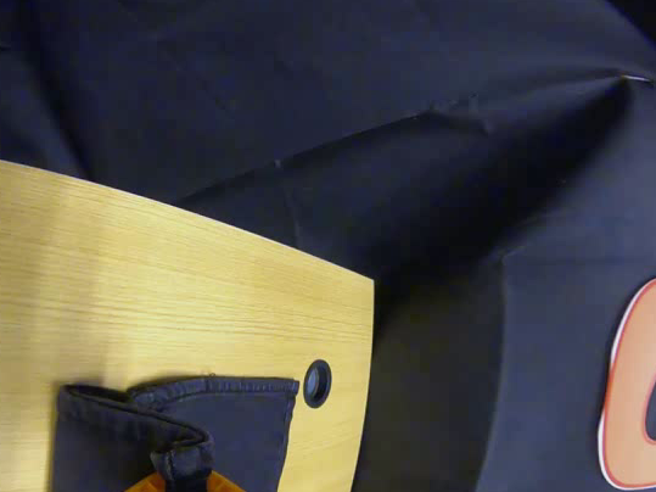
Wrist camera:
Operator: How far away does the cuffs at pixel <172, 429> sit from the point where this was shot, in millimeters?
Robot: approx. 130 mm
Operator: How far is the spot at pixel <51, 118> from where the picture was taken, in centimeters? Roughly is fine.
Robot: approx. 60 cm
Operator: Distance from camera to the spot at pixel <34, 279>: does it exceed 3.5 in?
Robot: yes
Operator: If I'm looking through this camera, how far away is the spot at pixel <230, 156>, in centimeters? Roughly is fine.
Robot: approx. 61 cm
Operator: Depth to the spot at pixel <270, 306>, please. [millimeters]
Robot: approx. 343 mm
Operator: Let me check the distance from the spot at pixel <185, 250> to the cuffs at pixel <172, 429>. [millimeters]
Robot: approx. 169 mm
